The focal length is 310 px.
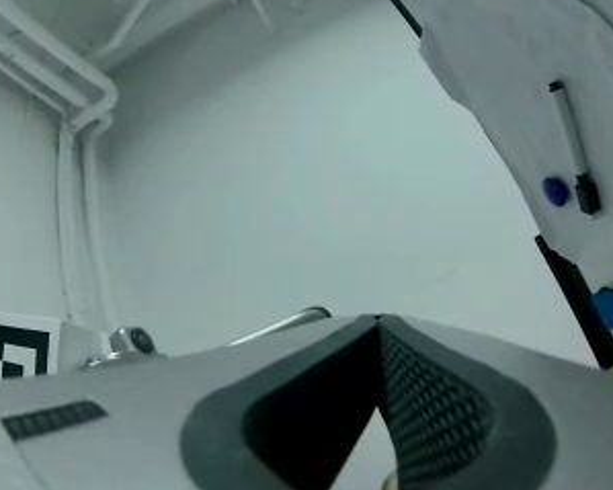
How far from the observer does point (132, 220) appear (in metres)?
2.012

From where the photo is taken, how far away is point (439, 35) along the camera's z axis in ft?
0.823

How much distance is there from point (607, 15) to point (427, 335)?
0.183m

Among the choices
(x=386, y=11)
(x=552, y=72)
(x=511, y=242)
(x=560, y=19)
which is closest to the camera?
(x=560, y=19)

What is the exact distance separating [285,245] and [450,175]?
0.924m

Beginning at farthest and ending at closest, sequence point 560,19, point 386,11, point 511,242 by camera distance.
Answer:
point 386,11, point 511,242, point 560,19

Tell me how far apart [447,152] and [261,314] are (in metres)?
1.291

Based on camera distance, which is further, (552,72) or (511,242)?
(511,242)

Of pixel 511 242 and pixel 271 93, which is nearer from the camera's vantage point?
pixel 511 242

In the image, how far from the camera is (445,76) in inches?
11.40

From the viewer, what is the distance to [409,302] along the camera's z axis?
1.446 m

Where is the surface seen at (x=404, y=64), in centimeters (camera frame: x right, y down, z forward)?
(54.8, -104.0, 152.1)

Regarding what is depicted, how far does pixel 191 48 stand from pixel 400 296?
7.379 feet

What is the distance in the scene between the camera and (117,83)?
225.5cm

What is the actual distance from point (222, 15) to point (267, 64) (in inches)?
29.08

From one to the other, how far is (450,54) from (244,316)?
5.366ft

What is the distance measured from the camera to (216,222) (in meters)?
1.804

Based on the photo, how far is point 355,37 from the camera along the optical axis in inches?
64.46

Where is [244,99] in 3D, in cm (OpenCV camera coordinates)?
(-41.9, -89.5, 183.0)

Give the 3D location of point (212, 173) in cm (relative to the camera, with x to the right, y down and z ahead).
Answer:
(-57.7, -41.2, 184.7)

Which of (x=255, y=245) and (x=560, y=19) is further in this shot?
(x=255, y=245)

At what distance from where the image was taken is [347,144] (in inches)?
62.84

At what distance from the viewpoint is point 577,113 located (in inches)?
5.77
